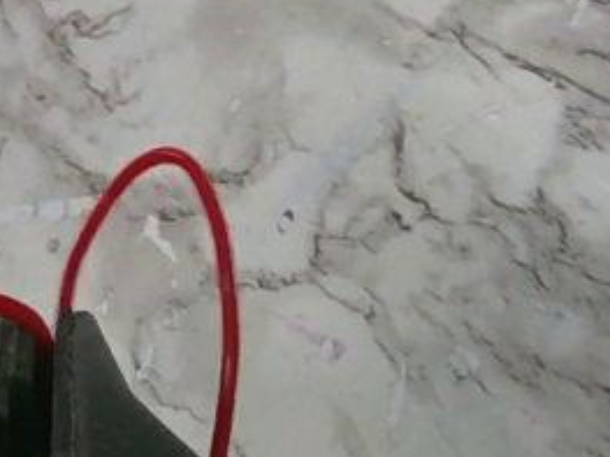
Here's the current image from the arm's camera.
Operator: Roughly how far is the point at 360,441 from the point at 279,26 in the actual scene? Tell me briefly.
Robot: That's roughly 118 mm.
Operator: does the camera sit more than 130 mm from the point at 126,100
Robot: yes
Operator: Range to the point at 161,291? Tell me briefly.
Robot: Estimated at 289 mm.
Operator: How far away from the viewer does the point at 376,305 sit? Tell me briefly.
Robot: I'd estimate 257 mm.
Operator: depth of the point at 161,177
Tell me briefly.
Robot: 299 mm or so.
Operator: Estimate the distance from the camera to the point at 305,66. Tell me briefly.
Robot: Around 284 mm.
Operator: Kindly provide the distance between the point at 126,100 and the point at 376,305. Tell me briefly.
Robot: 109 mm or so.
